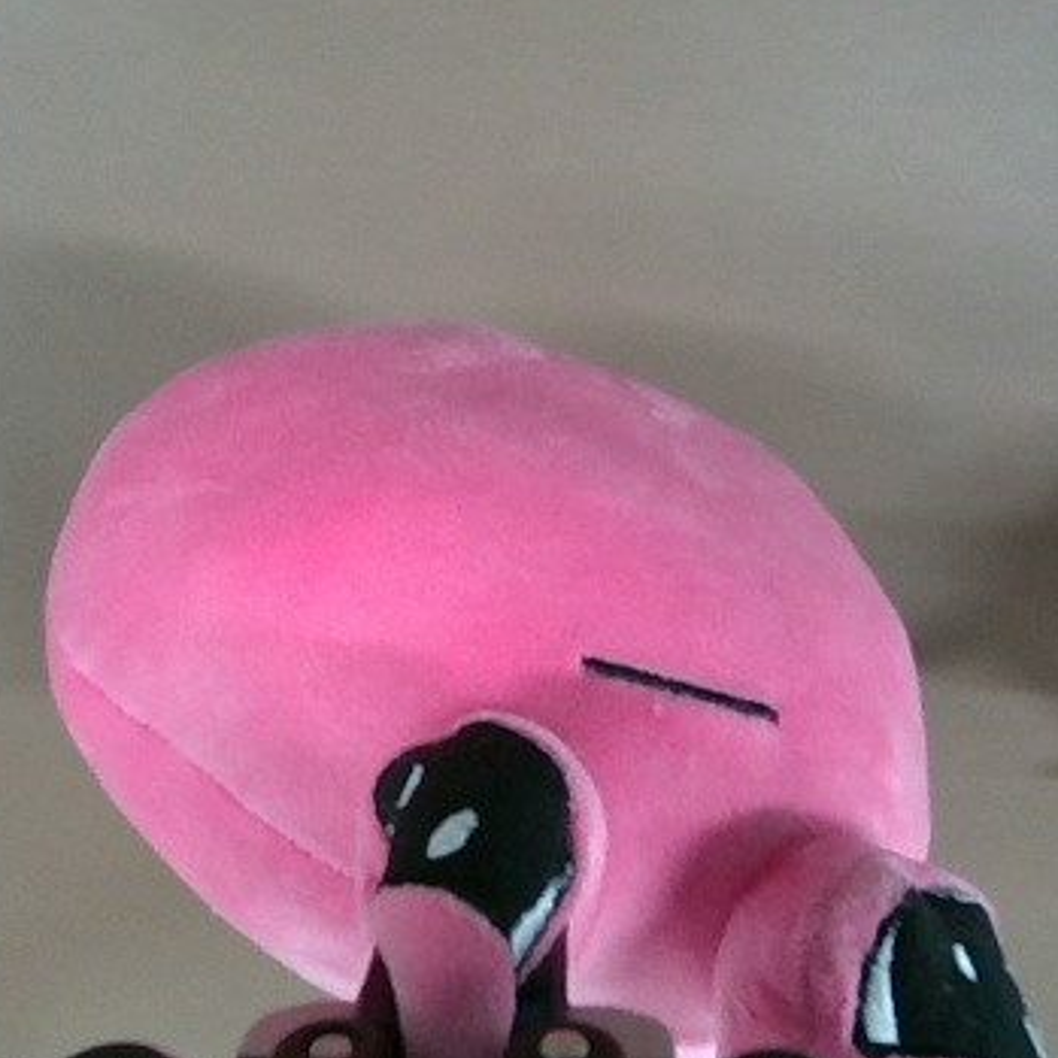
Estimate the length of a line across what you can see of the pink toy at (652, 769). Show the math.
Physical size ≈ 12.8 cm
Endpoints: (229, 920), (912, 678)
Apparent size = √((912 - 229)² + (920 - 678)²) = 725 px
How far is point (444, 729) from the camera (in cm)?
17.9
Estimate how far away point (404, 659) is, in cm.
18.5
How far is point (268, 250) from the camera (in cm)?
40.0
